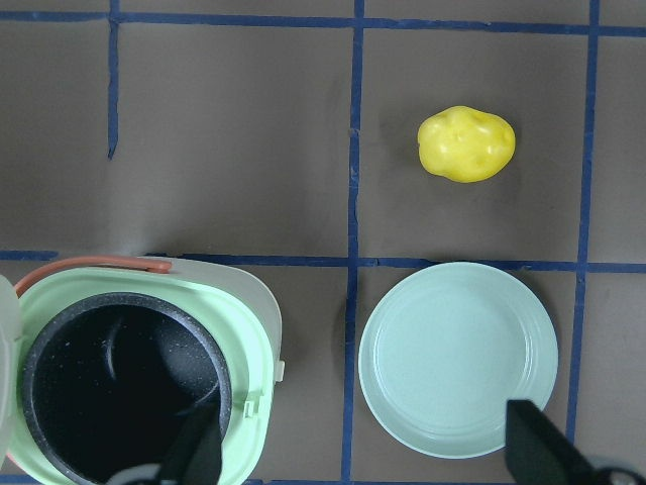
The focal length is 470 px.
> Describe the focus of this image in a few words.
Mostly sharp, blurry gripper fingers
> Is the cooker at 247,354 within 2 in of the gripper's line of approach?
No
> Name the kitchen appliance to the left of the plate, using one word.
Cooker
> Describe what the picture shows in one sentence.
An open rice cooker with a dark inner pot, a pale round plate and a lumpy yellow object sit on a grey surface marked with a grid of blue lines.
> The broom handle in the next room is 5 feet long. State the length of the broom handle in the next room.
5 feet
